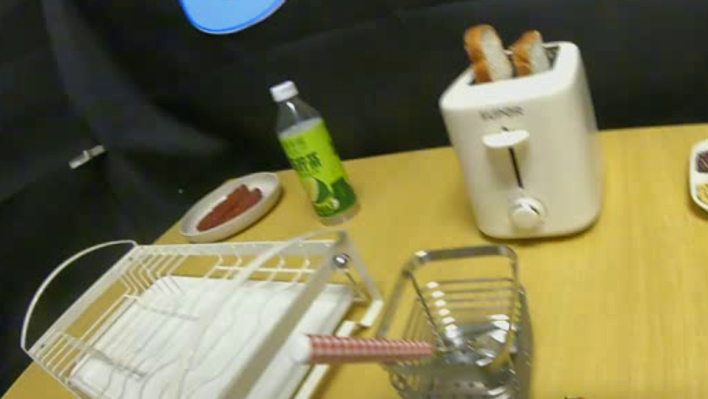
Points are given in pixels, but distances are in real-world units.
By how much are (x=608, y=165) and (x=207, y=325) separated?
0.517 metres

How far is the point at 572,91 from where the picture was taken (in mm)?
328

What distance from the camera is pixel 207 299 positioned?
0.529m

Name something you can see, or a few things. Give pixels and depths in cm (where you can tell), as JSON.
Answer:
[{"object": "toaster", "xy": [523, 147], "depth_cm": 34.8}, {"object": "wire basket", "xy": [463, 339]}, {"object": "bottle", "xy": [312, 154], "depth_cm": 55.5}, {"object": "dish rack", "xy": [195, 339], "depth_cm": 45.7}, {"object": "spoon", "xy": [373, 350], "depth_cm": 20.8}, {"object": "small dish", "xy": [232, 207]}]

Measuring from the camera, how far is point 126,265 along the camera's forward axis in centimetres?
61.5

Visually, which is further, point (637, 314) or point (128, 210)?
point (128, 210)

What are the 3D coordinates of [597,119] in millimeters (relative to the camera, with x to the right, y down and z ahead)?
(390, -159, 649)

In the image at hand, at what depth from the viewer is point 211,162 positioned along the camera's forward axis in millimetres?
1078

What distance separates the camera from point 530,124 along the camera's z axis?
33.6cm

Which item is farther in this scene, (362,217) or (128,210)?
(128,210)

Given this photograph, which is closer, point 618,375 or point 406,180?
point 618,375

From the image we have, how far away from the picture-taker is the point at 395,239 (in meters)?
0.504

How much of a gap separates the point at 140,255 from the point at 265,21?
51.7cm

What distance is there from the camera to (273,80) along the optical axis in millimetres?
851

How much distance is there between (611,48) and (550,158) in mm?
398

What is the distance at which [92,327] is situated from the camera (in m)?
0.623

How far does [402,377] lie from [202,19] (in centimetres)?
87.9

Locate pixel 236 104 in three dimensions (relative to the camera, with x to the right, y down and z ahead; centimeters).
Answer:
(-25.7, -23.1, 92.3)
